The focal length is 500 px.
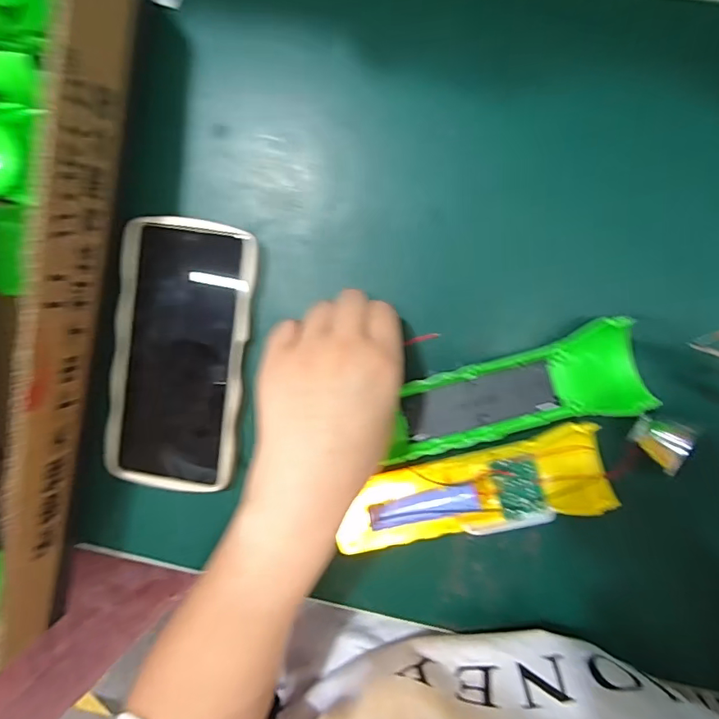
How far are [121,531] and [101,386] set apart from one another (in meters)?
0.10

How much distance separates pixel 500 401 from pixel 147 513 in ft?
0.80

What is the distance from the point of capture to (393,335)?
265 millimetres

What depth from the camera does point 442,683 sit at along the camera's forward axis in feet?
0.91

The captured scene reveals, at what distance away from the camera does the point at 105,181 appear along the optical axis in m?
0.29

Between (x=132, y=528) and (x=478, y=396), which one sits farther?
(x=132, y=528)

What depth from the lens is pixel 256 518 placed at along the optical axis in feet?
0.78

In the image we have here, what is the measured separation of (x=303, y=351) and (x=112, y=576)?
1.221ft

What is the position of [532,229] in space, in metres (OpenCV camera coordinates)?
(0.210, -0.158, 0.607)

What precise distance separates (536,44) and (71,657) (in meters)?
0.69

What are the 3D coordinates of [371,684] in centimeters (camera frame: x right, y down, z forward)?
(0.7, 18.5, 28.3)

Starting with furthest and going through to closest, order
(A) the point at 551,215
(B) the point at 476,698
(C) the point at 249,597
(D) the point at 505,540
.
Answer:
1. (A) the point at 551,215
2. (D) the point at 505,540
3. (B) the point at 476,698
4. (C) the point at 249,597

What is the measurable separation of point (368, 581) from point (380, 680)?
5.4 centimetres

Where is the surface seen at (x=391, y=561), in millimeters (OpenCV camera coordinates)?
(20, 127, 315)

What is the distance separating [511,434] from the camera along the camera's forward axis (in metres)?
0.29

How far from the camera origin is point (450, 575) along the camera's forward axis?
31.5 centimetres

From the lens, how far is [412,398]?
1.018 feet

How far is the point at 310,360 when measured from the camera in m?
0.25

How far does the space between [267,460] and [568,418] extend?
0.17m

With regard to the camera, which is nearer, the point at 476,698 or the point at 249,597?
the point at 249,597

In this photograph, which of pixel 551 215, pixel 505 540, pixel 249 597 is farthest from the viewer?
pixel 551 215

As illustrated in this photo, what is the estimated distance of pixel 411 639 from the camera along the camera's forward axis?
31.9 centimetres

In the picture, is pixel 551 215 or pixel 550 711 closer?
pixel 550 711
